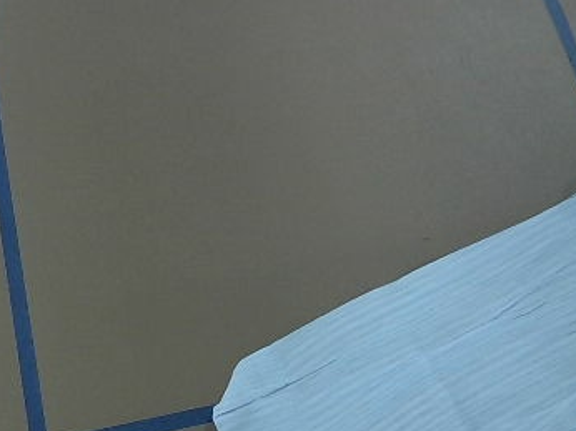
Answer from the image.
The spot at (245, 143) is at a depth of 51.8 cm.
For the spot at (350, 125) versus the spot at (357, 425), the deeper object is the spot at (350, 125).
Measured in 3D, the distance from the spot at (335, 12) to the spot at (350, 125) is 9.1 cm.
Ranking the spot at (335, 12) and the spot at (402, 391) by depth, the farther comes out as the spot at (335, 12).
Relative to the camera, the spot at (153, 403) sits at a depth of 44.2 cm.
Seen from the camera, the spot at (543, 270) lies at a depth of 50.0 cm.
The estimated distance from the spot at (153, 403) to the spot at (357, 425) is 12.0 cm.
